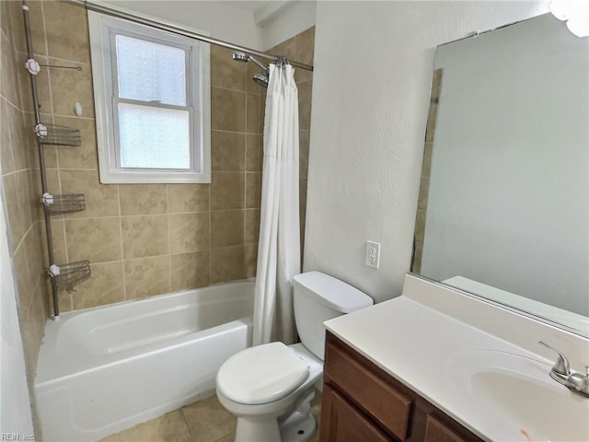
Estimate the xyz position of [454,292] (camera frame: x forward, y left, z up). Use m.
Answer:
(1.17, -0.61, -0.27)

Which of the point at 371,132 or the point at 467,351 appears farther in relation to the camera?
the point at 371,132

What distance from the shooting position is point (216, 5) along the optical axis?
2.18 m

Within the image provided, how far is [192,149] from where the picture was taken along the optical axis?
230cm

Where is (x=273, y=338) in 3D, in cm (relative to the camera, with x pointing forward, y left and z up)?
(189, 13, -73)

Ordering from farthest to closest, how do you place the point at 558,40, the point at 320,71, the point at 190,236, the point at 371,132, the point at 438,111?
the point at 190,236, the point at 320,71, the point at 371,132, the point at 438,111, the point at 558,40

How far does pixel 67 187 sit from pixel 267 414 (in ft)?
5.71

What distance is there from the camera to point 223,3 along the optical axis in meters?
2.19

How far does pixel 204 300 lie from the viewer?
7.98 ft

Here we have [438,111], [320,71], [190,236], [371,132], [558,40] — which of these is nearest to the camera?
[558,40]

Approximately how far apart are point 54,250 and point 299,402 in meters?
1.71

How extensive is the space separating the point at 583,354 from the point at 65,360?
2.15 m

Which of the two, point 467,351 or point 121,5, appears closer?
point 467,351

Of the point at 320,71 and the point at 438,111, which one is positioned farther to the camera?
the point at 320,71

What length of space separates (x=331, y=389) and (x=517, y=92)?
1203 millimetres

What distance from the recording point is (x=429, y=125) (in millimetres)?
1232

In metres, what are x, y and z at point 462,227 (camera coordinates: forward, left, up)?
(1.20, -0.66, -0.03)

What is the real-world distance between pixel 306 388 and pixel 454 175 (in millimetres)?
1134

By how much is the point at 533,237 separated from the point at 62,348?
236 centimetres

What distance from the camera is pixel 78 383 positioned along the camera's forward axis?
56.4 inches

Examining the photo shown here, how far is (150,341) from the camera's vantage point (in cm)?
219

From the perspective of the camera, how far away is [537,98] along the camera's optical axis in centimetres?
97

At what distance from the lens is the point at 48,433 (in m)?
1.40
